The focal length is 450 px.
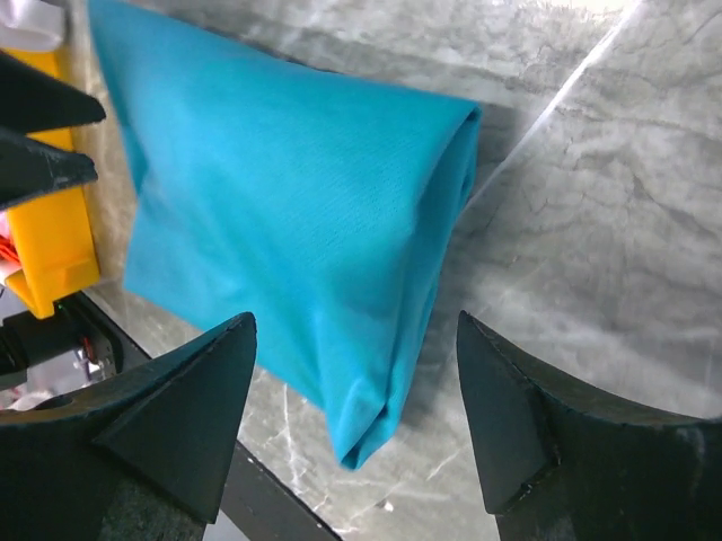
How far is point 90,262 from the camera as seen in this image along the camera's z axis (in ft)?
1.392

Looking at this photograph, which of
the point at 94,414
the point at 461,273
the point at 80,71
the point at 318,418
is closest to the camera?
the point at 94,414

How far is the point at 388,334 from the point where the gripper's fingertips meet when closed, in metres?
0.025

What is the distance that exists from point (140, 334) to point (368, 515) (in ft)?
0.934

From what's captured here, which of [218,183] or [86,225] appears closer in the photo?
[218,183]

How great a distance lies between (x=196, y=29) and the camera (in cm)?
19.1

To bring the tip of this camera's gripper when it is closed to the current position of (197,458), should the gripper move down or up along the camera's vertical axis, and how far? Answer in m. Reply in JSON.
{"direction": "down", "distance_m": 0.025}

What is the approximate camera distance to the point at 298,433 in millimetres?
306

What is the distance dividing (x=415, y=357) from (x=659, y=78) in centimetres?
13.2

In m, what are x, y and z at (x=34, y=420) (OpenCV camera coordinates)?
(-0.045, 0.020, 0.058)

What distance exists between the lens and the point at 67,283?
410 mm

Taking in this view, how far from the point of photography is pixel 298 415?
29.9cm

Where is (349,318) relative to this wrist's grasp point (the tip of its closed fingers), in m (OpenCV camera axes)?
(-0.003, 0.000, 0.019)

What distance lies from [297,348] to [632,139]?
16.8cm

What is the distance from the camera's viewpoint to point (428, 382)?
21.4 cm

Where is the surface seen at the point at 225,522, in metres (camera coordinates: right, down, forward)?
(-0.148, 0.259, 0.447)

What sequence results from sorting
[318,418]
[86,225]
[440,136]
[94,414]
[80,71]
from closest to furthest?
[94,414]
[440,136]
[318,418]
[80,71]
[86,225]

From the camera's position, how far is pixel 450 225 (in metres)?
0.158

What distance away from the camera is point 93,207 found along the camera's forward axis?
39.8 centimetres

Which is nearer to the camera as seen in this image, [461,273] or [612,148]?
[612,148]

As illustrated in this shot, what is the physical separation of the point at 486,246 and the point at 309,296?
3.07 inches

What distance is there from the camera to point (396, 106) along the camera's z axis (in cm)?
13.8

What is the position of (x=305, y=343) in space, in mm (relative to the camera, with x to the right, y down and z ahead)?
(-32, 37, 219)

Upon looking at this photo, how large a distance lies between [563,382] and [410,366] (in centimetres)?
10.4

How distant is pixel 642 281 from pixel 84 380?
666 millimetres

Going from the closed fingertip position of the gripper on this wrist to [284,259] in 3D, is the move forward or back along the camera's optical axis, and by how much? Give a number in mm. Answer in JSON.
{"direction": "forward", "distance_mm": 25}

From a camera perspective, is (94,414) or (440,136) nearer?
(94,414)
